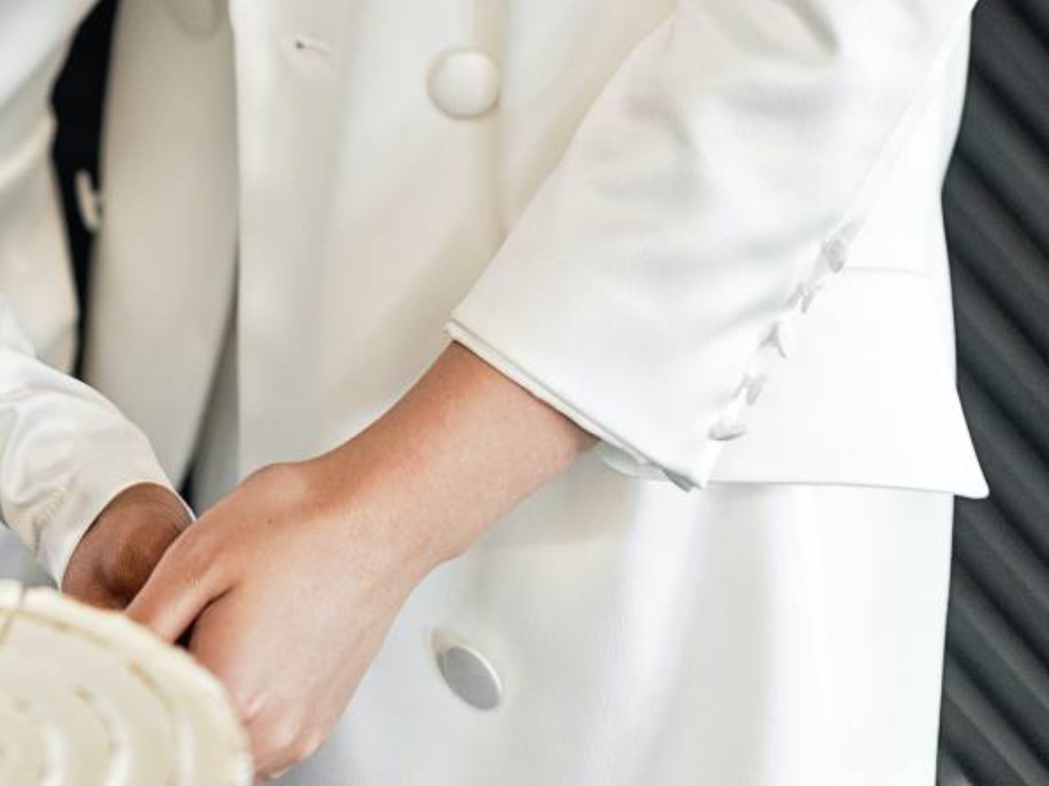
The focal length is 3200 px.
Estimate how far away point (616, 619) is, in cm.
148.4
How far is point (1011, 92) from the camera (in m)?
1.884
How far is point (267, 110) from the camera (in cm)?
154.8
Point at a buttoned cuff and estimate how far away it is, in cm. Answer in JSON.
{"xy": [586, 422], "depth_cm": 138.8}
